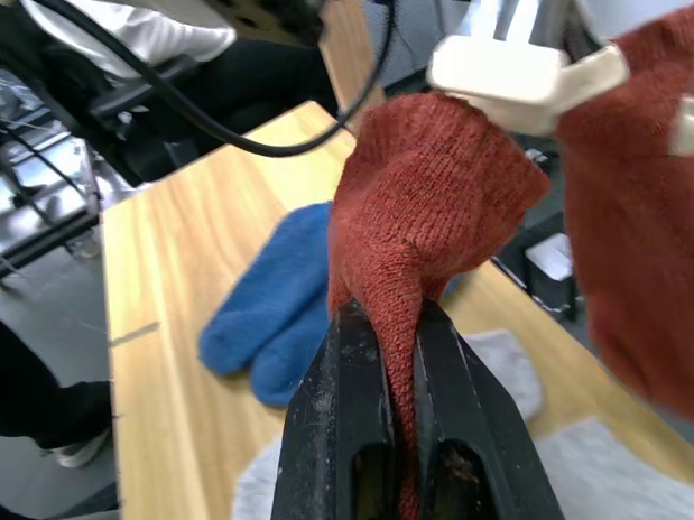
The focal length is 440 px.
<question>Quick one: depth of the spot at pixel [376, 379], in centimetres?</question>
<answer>6 centimetres, roughly.</answer>
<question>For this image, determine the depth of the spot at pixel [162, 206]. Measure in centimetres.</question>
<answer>That's 52 centimetres.</answer>
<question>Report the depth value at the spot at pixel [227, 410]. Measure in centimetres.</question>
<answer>Estimated at 31 centimetres.</answer>
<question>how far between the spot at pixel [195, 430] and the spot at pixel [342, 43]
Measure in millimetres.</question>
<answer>approx 371 millimetres</answer>
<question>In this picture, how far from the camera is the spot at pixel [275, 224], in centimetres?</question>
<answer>Close to 43 centimetres.</answer>
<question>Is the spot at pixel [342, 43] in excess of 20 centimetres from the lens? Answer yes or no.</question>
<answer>yes</answer>
